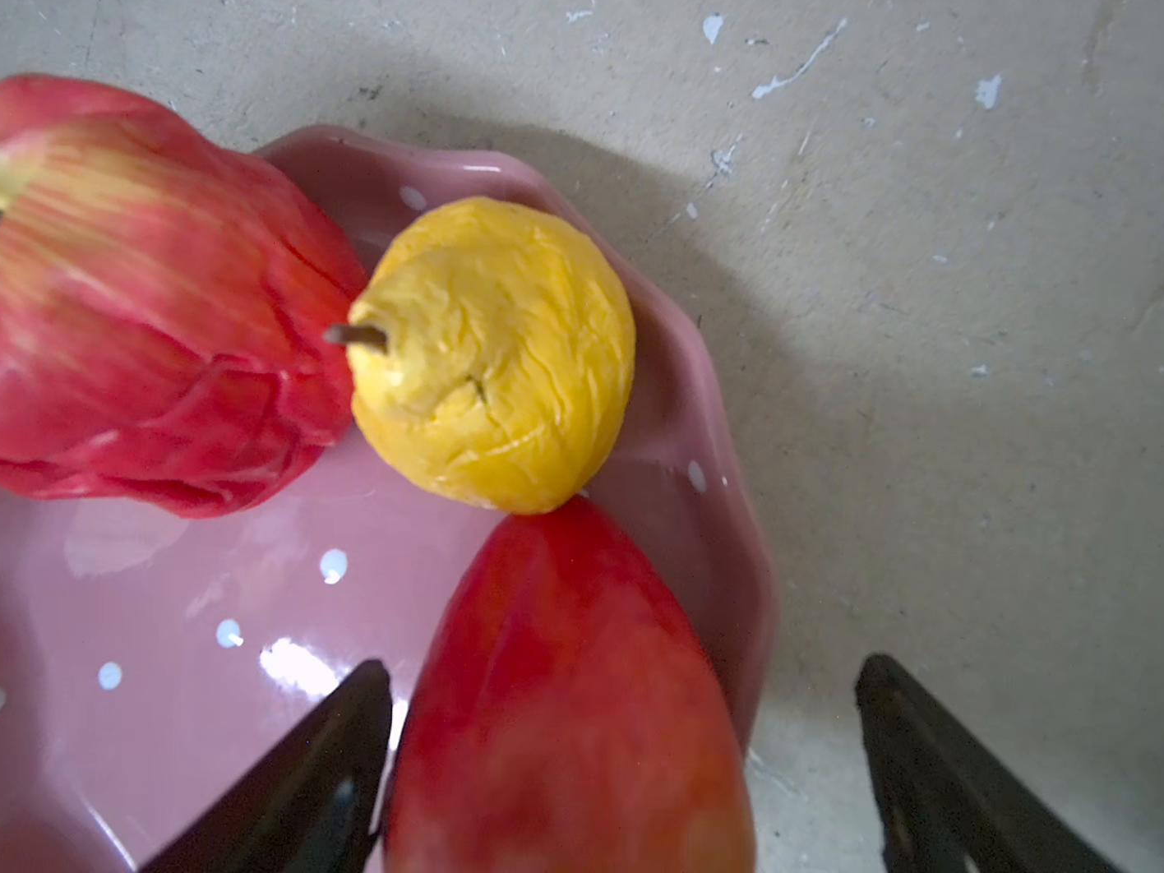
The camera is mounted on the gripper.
1. Suppose you tipped the photo onto its side so its top edge faced right. Which of the red apple or the red strawberry located at [567, 699] would sit nearer the right edge?
the red apple
2. In the camera image, which way does the gripper travel when it goes straight from the red apple over to the red strawberry located at [567, 699]: left or right?
right
3. In a Ken Burns effect going from the yellow pear to the red apple, does the view drift left or right?
left
